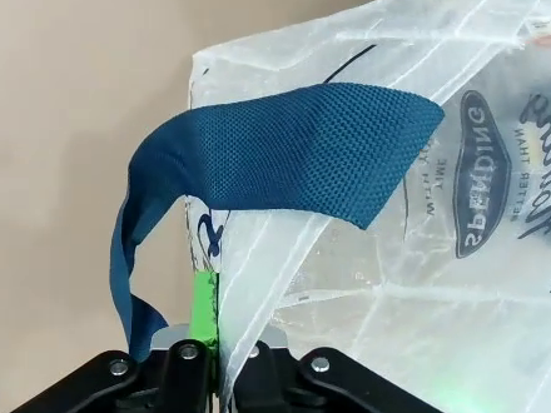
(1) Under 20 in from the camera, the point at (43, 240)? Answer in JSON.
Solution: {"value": true}
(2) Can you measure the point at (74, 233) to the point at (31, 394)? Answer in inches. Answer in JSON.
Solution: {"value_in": 5.8}
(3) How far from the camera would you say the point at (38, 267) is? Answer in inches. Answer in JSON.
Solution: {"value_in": 13.1}
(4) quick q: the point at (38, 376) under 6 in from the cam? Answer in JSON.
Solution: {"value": false}
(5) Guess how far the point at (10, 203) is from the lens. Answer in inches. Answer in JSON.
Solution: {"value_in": 12.6}
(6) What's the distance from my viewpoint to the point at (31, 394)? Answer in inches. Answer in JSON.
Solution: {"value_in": 12.8}
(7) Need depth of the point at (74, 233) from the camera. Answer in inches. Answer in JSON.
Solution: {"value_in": 13.7}
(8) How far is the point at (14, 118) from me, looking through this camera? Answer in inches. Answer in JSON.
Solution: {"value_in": 12.7}
